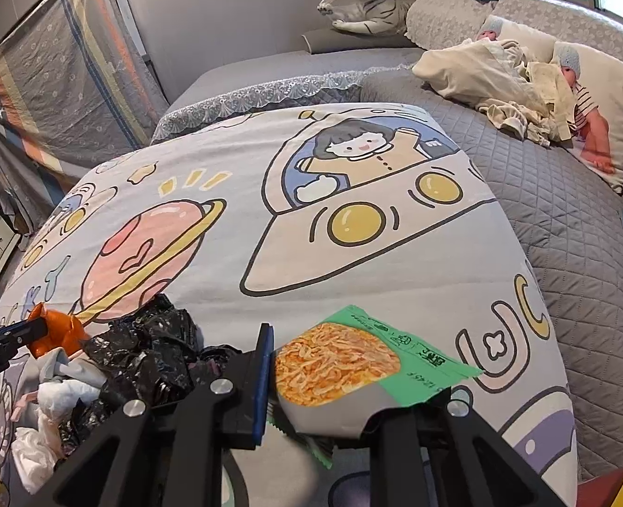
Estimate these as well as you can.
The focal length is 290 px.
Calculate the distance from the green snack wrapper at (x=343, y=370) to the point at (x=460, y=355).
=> 101 mm
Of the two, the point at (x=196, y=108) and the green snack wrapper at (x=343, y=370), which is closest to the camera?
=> the green snack wrapper at (x=343, y=370)
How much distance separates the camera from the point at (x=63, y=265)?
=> 267 mm
